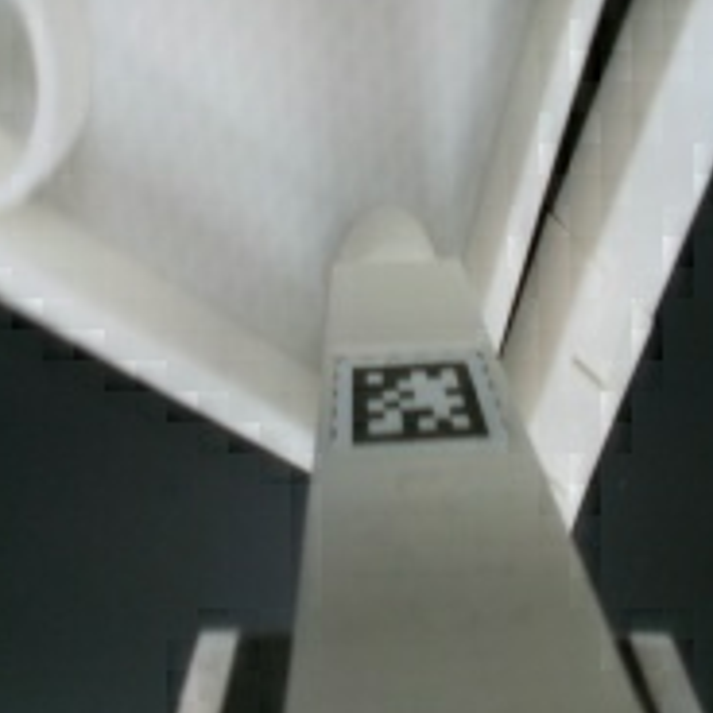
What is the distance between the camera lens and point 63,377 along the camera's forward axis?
0.181 meters

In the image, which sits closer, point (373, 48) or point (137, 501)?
point (373, 48)

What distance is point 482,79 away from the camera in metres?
0.170

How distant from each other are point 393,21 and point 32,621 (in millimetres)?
150

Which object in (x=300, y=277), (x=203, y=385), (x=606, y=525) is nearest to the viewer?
(x=203, y=385)

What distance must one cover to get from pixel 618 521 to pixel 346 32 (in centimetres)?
12.6

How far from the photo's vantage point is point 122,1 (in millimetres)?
161

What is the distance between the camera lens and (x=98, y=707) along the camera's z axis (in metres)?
0.204

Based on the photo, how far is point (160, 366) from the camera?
0.155 meters

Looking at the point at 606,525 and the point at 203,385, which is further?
the point at 606,525

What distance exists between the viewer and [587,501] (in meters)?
0.200

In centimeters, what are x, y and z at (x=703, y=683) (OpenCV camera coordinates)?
(12.7, 6.7, 21.8)

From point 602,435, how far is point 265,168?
101 mm

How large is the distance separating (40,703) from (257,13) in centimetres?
14.1

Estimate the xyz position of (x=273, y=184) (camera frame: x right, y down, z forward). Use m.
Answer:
(-0.023, -0.027, 0.173)

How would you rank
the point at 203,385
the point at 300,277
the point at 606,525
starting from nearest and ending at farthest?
the point at 203,385 < the point at 300,277 < the point at 606,525

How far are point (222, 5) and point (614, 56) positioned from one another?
10.7 centimetres

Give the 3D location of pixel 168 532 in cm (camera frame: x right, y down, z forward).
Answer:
(-5.8, 3.1, 19.3)

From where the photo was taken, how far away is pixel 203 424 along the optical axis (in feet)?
0.614

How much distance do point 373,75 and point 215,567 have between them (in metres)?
0.099

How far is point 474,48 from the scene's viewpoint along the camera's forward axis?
0.552 feet

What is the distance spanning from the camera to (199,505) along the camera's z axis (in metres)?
0.192

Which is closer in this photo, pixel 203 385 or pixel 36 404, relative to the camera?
pixel 203 385
